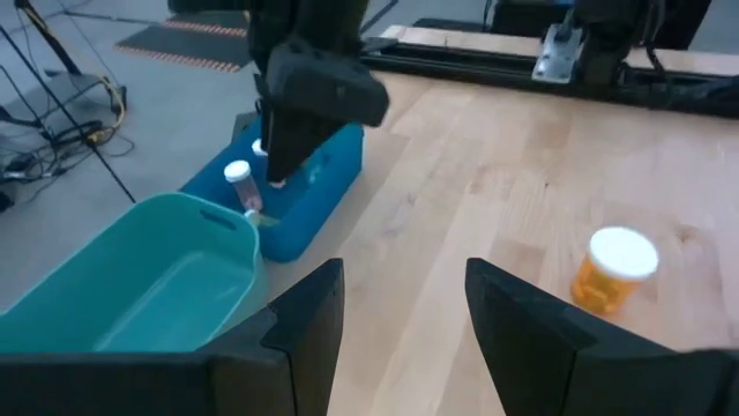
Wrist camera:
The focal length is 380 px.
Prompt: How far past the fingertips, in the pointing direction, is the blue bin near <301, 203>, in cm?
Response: The remaining forward travel before the fingers are even with the blue bin near <301, 203> is 23.4 cm.

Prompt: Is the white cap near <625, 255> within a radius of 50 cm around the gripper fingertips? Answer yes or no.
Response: yes

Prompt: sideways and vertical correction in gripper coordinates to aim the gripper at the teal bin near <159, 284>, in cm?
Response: The alignment correction needed for the teal bin near <159, 284> in the tool frame is 22.2 cm to the left and 13.9 cm down.

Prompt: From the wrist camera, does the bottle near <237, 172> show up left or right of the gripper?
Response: From the hand's current position, the bottle near <237, 172> is to the left.

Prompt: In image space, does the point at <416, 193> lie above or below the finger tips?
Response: In the photo, the point at <416, 193> is above the finger tips.

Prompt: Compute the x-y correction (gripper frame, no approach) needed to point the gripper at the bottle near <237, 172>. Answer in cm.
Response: To line the gripper up with the bottle near <237, 172> in its own frame, it should move 15.1 cm to the left and 3.9 cm down.

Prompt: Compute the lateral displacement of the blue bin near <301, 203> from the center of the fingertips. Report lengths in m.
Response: To line the gripper up with the blue bin near <301, 203>, it needs to move 0.077 m to the left.

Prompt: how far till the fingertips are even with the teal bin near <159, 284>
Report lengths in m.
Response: The fingertips would draw level with the teal bin near <159, 284> after a forward move of 0.225 m.

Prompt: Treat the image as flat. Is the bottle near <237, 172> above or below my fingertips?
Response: In the image, the bottle near <237, 172> is above the fingertips.

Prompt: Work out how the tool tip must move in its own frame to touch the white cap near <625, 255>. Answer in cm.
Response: Using the gripper's own axes, the move from the fingertips to the white cap near <625, 255> is 17.4 cm to the right, 6.7 cm down and 14.7 cm forward.

